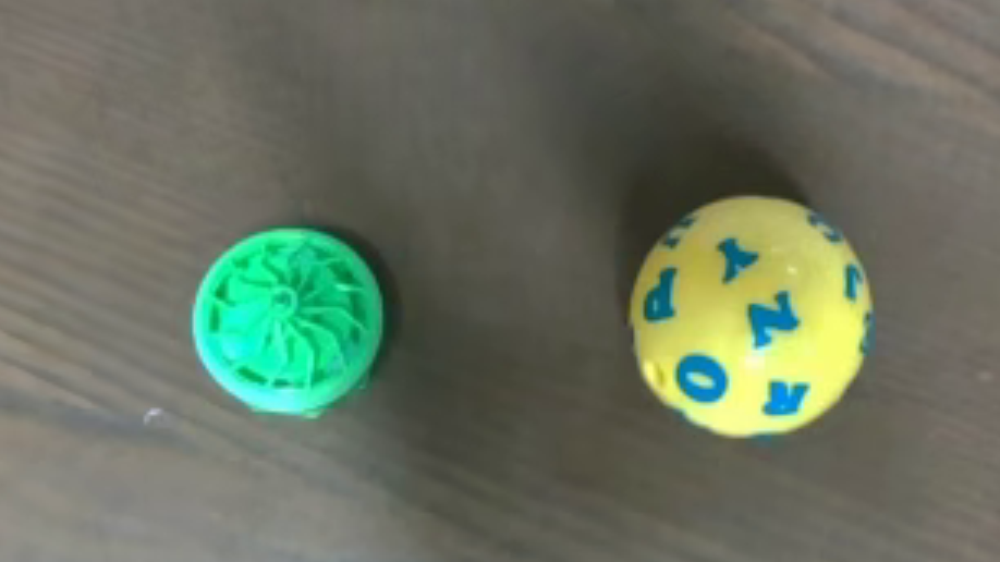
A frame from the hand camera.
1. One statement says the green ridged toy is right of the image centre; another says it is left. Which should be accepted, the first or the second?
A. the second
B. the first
A. the second
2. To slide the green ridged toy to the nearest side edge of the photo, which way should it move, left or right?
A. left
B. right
A. left
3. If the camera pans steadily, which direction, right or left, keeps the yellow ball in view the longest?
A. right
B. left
A. right
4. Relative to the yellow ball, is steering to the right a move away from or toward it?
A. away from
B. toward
B. toward
